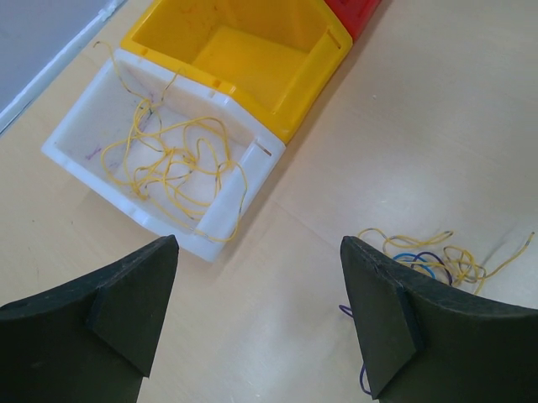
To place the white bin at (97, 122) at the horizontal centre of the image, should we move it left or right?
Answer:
right
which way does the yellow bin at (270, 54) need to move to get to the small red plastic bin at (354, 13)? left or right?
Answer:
right
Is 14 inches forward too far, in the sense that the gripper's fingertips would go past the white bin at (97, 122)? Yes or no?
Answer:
yes
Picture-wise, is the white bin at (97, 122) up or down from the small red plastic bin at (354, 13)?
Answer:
down
